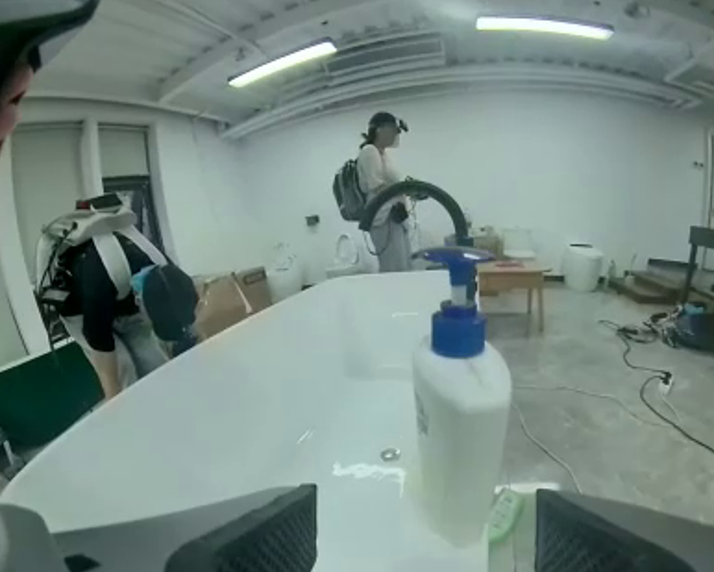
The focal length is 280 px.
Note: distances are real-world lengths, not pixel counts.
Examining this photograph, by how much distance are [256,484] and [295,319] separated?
599mm

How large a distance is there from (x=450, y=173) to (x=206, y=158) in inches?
120.83

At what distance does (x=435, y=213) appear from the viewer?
3.307 metres

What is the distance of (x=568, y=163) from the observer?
2.647 meters

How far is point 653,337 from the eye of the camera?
4.052 ft

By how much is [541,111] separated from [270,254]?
4.009 meters

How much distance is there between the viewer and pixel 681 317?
108.4 cm

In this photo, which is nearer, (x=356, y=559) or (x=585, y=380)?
(x=356, y=559)

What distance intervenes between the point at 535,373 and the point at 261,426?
4.333 feet

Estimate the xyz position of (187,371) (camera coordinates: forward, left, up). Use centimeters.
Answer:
(68.3, 44.9, -19.7)

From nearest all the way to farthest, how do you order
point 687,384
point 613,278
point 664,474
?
point 664,474 → point 687,384 → point 613,278

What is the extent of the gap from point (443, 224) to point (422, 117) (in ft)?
4.356

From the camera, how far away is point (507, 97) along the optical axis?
2761 mm

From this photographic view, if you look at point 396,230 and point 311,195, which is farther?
point 311,195

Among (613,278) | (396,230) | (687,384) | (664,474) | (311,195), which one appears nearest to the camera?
(664,474)

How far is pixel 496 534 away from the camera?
1.593 ft

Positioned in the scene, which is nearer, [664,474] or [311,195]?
[664,474]

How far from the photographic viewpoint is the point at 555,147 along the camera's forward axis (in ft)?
8.769

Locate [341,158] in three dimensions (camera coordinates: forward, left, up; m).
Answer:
(3.647, 0.245, 1.644)

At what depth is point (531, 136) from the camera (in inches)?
108.50

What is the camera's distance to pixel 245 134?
12.372 ft

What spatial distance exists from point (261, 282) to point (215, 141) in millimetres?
2106

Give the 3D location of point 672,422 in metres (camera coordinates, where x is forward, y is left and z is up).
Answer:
(0.573, -1.283, -0.504)
